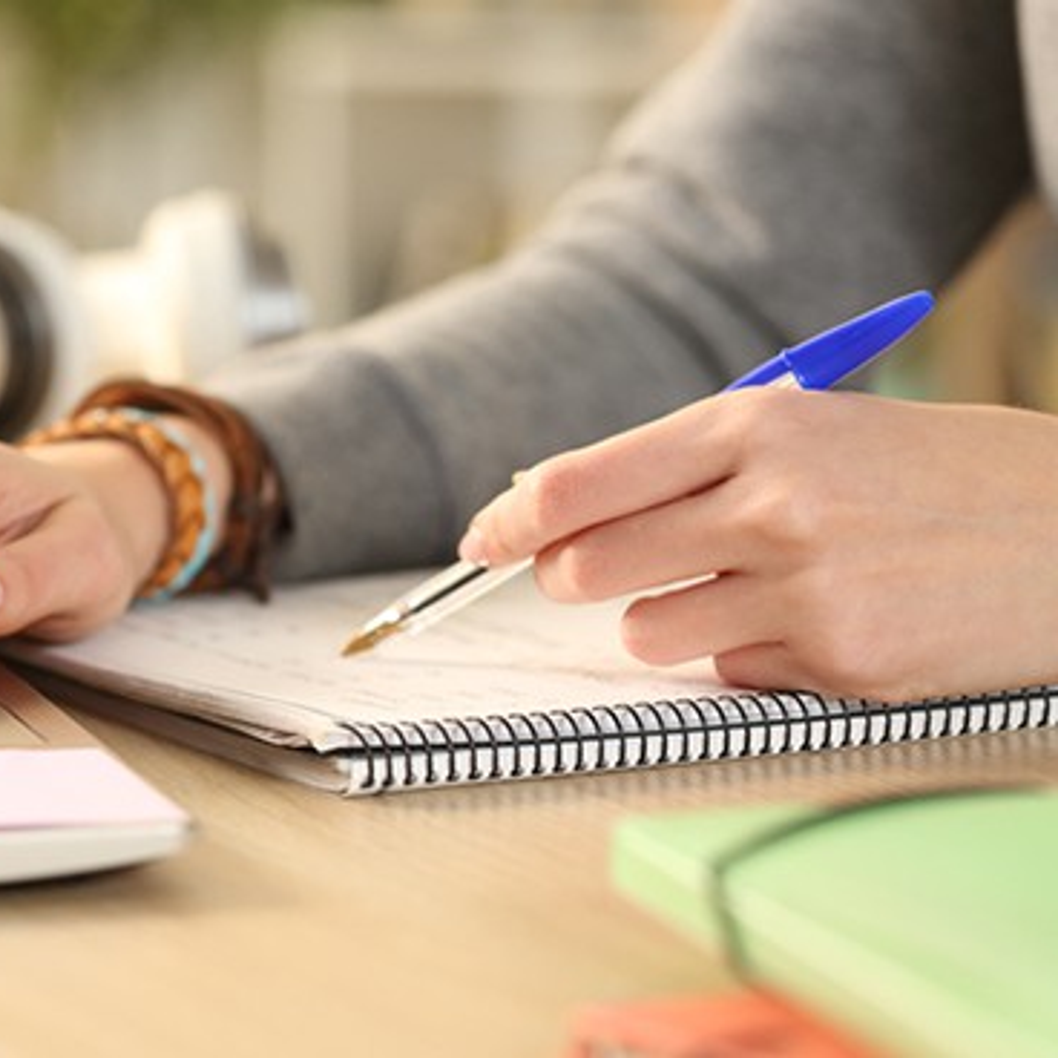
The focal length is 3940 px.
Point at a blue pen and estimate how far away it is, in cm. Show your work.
Pixel: (771, 372)
Edge pixels: (346, 654), (932, 297)
Size in pixels = √((932 - 346)² + (654 - 297)²) = 686 px
Real size ≈ 14.0 cm
Distance from the camera = focal length × real size / size in pixels = 3940 × 14.0 / 686 = 80.4 cm
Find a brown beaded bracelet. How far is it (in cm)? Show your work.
Pixel: (245, 481)
Edge pixels: (142, 380), (268, 593)
Size in pixels = √((268 - 142)² + (593 - 380)²) = 247 px
Real size ≈ 5.8 cm
Distance from the camera = focal length × real size / size in pixels = 3940 × 5.8 / 247 = 92.5 cm
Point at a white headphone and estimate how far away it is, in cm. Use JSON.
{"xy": [33, 314], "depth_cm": 121.5}
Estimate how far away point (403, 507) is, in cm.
96.0
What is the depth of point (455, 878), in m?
0.708
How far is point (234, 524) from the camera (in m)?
0.925
